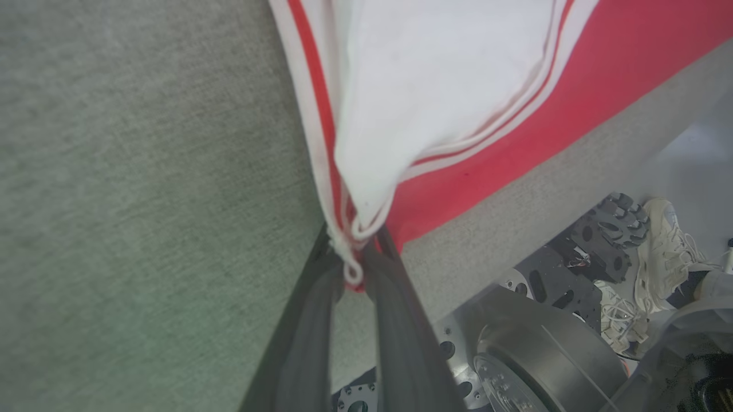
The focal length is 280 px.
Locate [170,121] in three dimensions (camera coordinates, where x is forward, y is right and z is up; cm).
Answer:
(7.8, -5.6, 2.1)

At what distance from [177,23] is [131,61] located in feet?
0.053

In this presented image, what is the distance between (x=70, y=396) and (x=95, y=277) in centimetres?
4.6

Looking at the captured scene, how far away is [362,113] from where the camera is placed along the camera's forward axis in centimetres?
9.2

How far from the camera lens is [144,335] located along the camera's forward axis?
0.088m

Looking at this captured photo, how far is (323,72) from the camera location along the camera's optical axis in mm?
88

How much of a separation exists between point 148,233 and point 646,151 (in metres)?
0.244

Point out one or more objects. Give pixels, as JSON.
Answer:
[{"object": "pale laced sneaker", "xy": [661, 254]}, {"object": "pale smooth floor", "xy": [695, 151]}]

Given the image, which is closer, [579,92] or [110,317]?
[110,317]

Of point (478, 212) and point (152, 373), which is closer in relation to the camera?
point (152, 373)

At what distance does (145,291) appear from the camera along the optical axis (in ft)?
0.278

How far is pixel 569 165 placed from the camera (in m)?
0.141

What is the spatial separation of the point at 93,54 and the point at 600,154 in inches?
8.36

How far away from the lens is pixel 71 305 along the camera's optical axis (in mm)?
79

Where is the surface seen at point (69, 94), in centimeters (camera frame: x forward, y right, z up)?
(7.0, -7.9, 2.7)

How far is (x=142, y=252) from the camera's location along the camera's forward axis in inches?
3.23

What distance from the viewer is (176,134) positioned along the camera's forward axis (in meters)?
0.079

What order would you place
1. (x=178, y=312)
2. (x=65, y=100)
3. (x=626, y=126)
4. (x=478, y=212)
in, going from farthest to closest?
(x=626, y=126)
(x=478, y=212)
(x=178, y=312)
(x=65, y=100)
